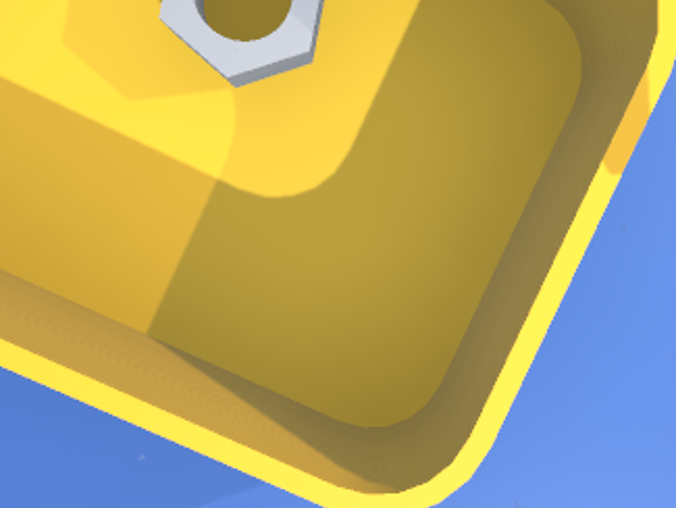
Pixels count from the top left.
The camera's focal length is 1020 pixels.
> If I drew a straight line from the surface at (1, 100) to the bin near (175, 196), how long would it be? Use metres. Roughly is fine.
Around 0.04 m.
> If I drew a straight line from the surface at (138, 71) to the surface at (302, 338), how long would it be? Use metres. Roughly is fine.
Around 0.07 m.
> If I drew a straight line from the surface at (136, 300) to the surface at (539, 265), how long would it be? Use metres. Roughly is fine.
Around 0.10 m.
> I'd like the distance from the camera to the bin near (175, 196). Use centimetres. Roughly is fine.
Somewhere near 24 cm.
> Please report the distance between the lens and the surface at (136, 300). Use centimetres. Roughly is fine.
Looks like 24 cm.
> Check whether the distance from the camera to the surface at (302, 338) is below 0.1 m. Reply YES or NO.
NO
